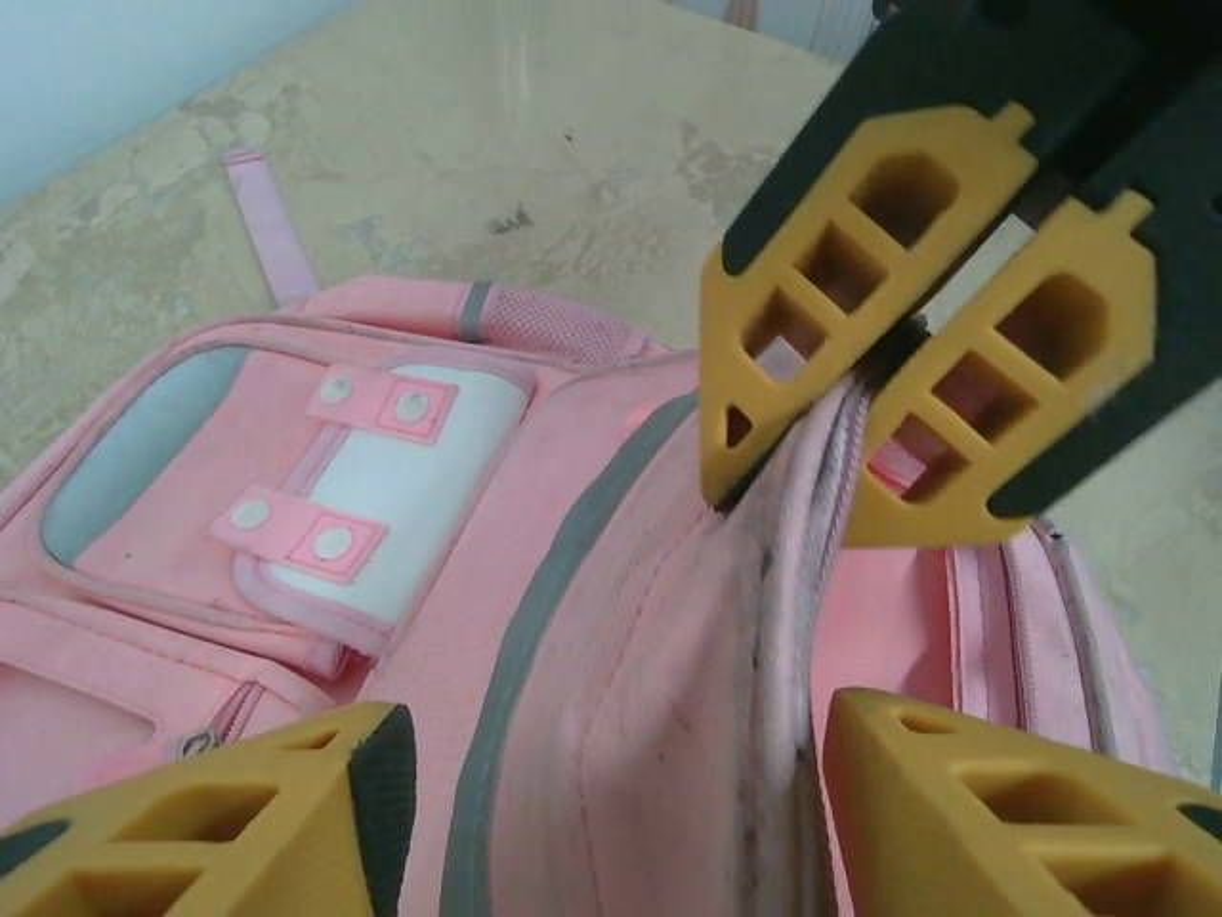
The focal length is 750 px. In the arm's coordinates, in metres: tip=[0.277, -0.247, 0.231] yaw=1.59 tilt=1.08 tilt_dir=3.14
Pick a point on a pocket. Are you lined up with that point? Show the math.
Pocket: at (107, 696)
Going straight down, the gripper lands at: (582, 892)
Gap right in the image ≈ -0.144 m
Gap up in the image ≈ 0.042 m
Image right, in the arm's axes = (cos(yaw), sin(yaw)) = (cos(1.59), sin(1.59)) = (-0.019, 1.000)
Image up, in the arm's axes = (-sin(yaw), cos(yaw)) = (-1.000, -0.019)
Move = gap right · image right + gap up · image up = -0.144 · (-0.019, 1.000) + 0.042 · (-1.000, -0.019) = (-0.039, -0.145) m
Goal = tip + move = (0.277, -0.247) + (-0.039, -0.145) = (0.238, -0.392) m
Distance to move = √((-0.039)² + (-0.145)²) = 0.150 m
Lined up (within 0.02 m)? 0.150 ≥ 0.02, so no
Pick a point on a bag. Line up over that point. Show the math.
Bag: at (413, 491)
Going straight down, the gripper lands at: (582, 892)
Gap right in the image ≈ -0.063 m
Gap up in the image ≈ 0.113 m
Image right, in the arm's axes = (cos(yaw), sin(yaw)) = (cos(1.59), sin(1.59)) = (-0.019, 1.000)
Image up, in the arm's axes = (-sin(yaw), cos(yaw)) = (-1.000, -0.019)
Move = gap right · image right + gap up · image up = -0.063 · (-0.019, 1.000) + 0.113 · (-1.000, -0.019) = (-0.112, -0.065) m
Goal = tip + move = (0.277, -0.247) + (-0.112, -0.065) = (0.165, -0.312) m
Distance to move = √((-0.112)² + (-0.065)²) = 0.129 m
Lined up before moving (within 0.02 m)? 0.129 ≥ 0.02, so no
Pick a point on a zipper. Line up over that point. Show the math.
Zipper: at (235, 711)
Going straight down, the gripper lands at: (582, 892)
Gap right in the image ≈ -0.102 m
Gap up in the image ≈ 0.037 m
Image right, in the arm's axes = (cos(yaw), sin(yaw)) = (cos(1.59), sin(1.59)) = (-0.019, 1.000)
Image up, in the arm's axes = (-sin(yaw), cos(yaw)) = (-1.000, -0.019)
Move = gap right · image right + gap up · image up = -0.102 · (-0.019, 1.000) + 0.037 · (-1.000, -0.019) = (-0.035, -0.103) m
Goal = tip + move = (0.277, -0.247) + (-0.035, -0.103) = (0.242, -0.350) m
Distance to move = √((-0.035)² + (-0.103)²) = 0.109 m
Lined up before moving (within 0.02 m)? 0.109 ≥ 0.02, so no
